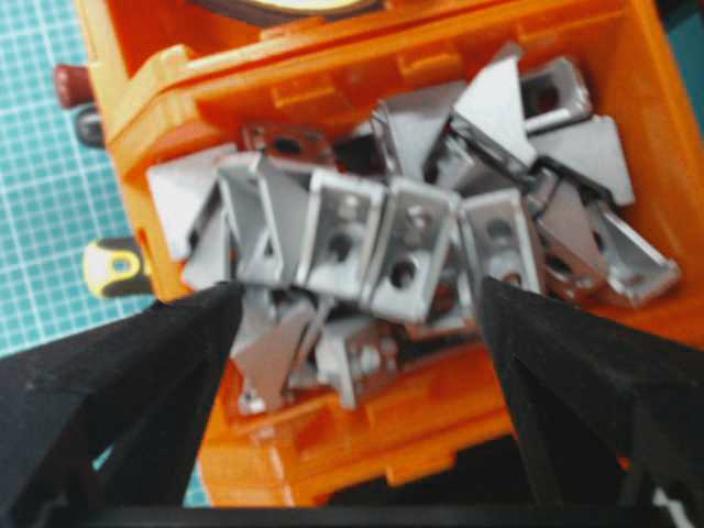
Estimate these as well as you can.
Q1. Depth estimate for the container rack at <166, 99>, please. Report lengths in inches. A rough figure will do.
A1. ~8 inches

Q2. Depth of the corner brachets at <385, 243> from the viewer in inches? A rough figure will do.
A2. ~8 inches

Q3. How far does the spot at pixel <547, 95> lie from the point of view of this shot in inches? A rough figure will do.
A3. ~9 inches

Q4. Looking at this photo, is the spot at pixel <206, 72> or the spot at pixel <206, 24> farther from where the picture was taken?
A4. The spot at pixel <206, 24>

